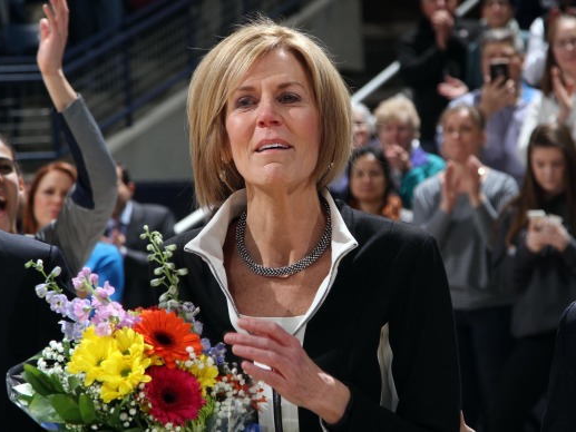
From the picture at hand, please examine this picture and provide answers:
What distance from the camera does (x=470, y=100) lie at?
15.6 meters

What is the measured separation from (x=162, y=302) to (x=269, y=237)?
0.41 metres

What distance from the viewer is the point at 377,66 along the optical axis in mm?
23235

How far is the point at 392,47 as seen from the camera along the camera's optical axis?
23751mm

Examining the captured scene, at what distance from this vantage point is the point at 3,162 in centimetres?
896

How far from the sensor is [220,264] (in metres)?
5.67

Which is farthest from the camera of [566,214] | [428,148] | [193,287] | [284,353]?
[428,148]

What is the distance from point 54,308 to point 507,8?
41.6 feet

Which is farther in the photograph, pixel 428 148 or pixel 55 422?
pixel 428 148

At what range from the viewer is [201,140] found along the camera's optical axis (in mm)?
5824

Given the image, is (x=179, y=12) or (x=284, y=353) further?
(x=179, y=12)

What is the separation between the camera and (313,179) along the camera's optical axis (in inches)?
226

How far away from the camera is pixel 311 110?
5.56 m

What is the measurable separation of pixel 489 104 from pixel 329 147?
937 cm

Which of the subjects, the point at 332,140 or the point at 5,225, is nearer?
the point at 332,140

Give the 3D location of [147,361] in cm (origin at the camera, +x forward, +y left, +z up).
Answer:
(501, 28, -29)

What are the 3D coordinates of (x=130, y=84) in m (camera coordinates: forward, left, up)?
(20.64, 1.31, 1.10)

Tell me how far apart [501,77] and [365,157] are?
7.55 feet

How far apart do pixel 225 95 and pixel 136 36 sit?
1606 centimetres

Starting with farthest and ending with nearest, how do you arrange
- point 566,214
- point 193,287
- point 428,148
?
1. point 428,148
2. point 566,214
3. point 193,287

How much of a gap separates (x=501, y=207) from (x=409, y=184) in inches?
86.5

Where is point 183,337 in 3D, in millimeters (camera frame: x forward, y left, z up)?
(5117, 216, -252)

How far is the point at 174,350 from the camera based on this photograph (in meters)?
5.06
